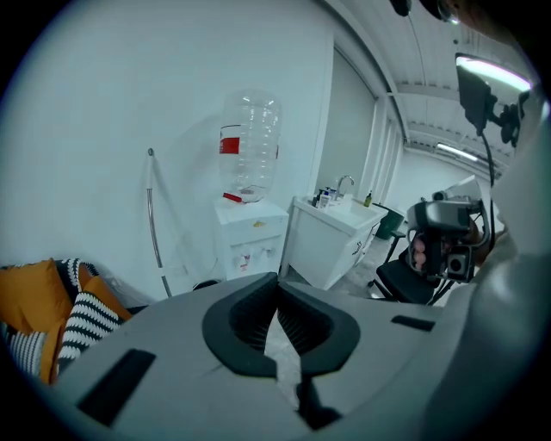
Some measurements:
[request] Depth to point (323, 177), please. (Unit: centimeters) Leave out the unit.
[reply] 126
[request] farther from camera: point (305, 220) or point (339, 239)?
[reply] point (305, 220)
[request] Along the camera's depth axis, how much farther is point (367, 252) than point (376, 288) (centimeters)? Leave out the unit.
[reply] 66
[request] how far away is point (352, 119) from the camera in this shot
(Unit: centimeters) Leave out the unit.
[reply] 122
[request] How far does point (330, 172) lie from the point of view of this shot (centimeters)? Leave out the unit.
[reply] 130
